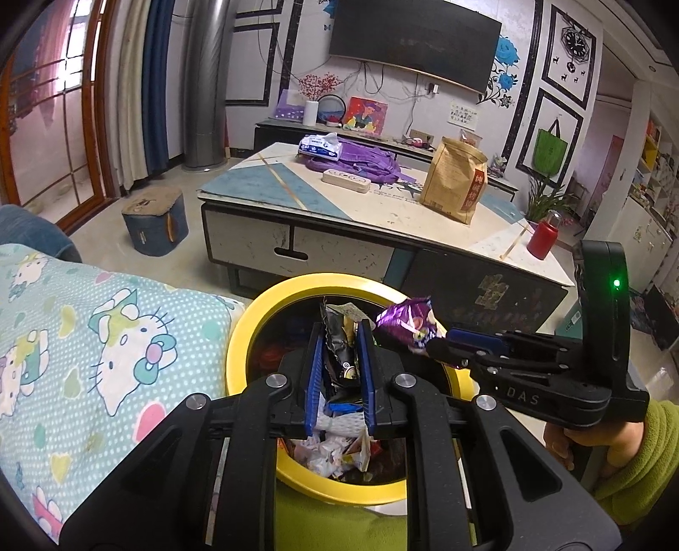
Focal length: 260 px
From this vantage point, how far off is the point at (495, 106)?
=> 5.0ft
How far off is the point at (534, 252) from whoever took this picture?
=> 2.4ft
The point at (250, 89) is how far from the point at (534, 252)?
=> 7.7ft
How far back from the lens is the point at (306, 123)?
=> 5.6ft
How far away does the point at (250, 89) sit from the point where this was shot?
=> 5.8ft
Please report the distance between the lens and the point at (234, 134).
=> 6.7ft
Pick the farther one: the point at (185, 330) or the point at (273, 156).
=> the point at (273, 156)
